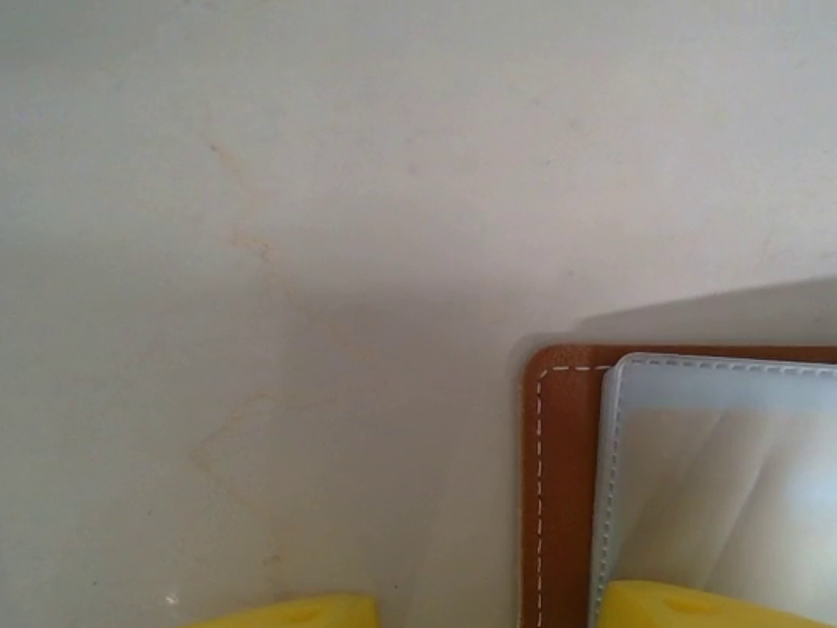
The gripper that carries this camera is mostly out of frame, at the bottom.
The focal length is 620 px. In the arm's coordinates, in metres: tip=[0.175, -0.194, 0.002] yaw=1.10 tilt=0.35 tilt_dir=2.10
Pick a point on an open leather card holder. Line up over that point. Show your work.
Open leather card holder: at (560, 516)
Going straight down, the gripper lands at: (489, 601)
Gap right in the picture ≈ 0.007 m
Gap up in the picture ≈ 0.018 m
Picture right, in the arm's axes = (cos(yaw), sin(yaw)) = (cos(1.10), sin(1.10)) = (0.454, 0.891)
Picture up, in the arm's axes = (-sin(yaw), cos(yaw)) = (-0.891, 0.454)
Move = gap right * picture right + gap up * picture up = 0.007 * (0.454, 0.891) + 0.018 * (-0.891, 0.454) = (-0.013, 0.014) m
New position = tip + move = (0.175, -0.194) + (-0.013, 0.014) = (0.162, -0.180) m
Length of the move = sqrt((-0.013)^2 + 0.014^2) = 0.019 m
Lined up before the move (within 0.02 m)? 0.019 < 0.02, so yes
